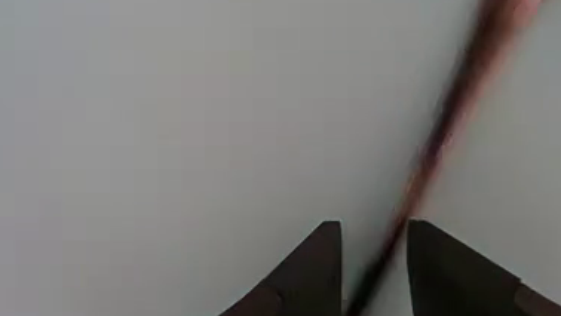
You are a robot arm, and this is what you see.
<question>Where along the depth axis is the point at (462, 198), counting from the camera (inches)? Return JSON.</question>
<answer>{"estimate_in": 4.6}</answer>
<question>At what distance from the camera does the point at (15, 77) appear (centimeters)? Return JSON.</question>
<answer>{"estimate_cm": 13.4}</answer>
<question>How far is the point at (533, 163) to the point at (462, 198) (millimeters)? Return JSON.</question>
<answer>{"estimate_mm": 20}</answer>
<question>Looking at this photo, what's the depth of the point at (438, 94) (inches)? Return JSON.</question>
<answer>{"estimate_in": 4.7}</answer>
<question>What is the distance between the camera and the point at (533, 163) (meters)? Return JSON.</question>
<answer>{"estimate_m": 0.116}</answer>
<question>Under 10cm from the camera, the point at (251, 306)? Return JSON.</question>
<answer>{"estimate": true}</answer>
